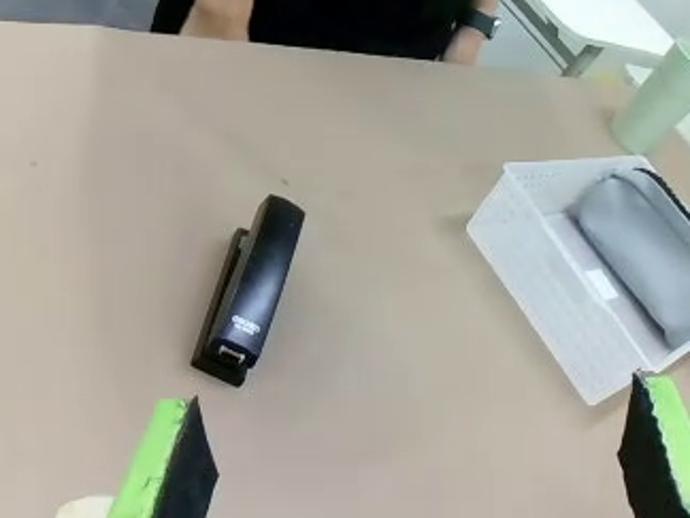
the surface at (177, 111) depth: 57.2 cm
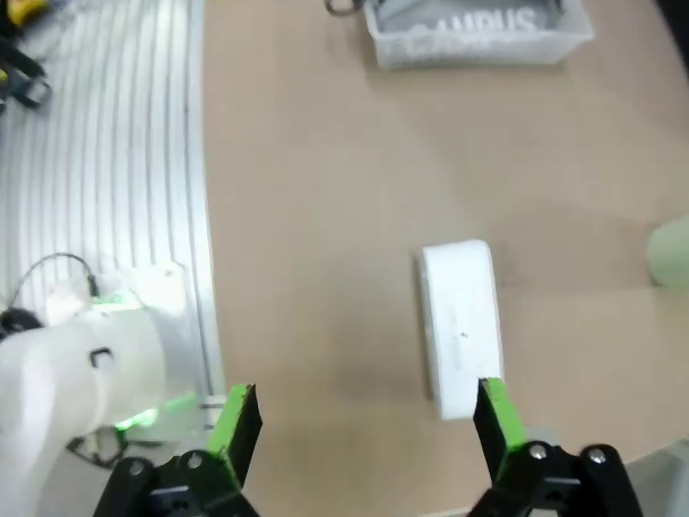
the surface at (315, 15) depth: 37.5 cm
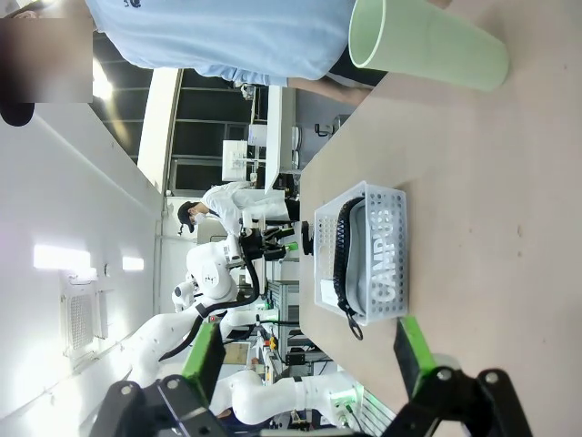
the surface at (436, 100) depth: 40.0 cm
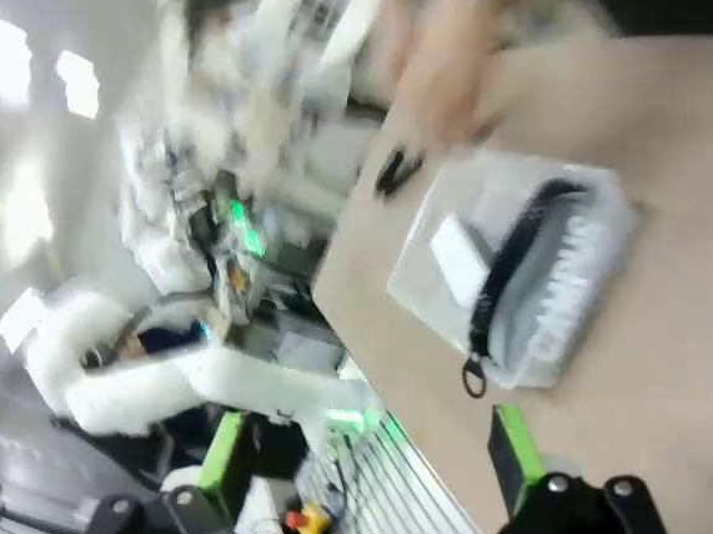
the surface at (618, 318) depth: 36.8 cm
